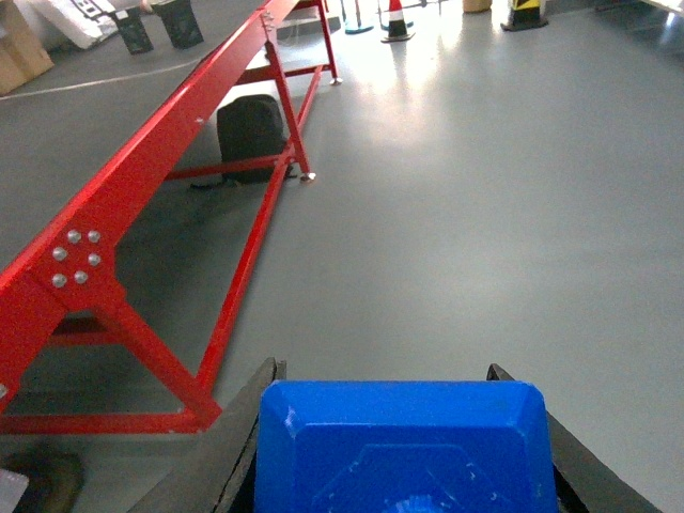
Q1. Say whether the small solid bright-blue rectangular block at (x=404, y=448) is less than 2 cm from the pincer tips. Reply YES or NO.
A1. NO

